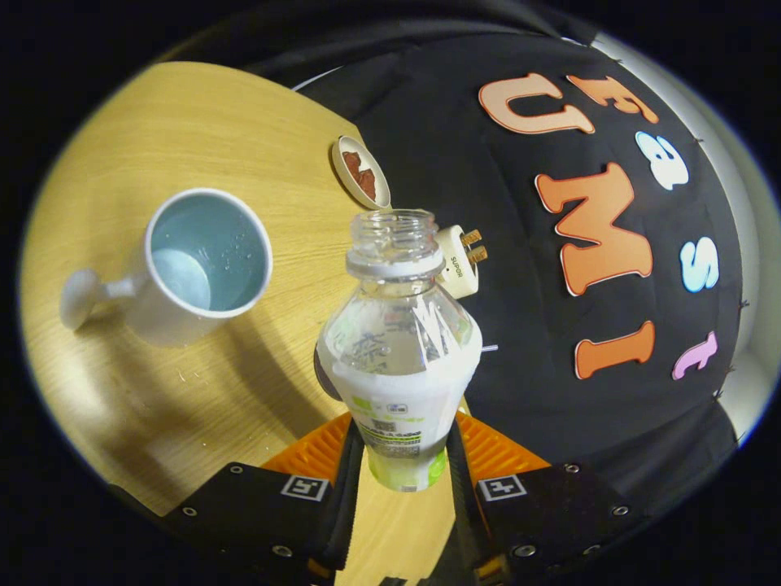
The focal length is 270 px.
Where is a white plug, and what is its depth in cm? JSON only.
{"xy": [460, 260], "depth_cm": 40.2}
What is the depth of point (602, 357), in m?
0.608
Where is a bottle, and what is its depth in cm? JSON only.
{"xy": [399, 358], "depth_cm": 8.0}
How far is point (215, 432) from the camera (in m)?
0.140
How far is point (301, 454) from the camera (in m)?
0.092
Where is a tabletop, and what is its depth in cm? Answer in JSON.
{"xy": [220, 391], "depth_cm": 16.4}
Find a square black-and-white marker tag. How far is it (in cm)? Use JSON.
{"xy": [305, 487], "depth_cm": 6.3}
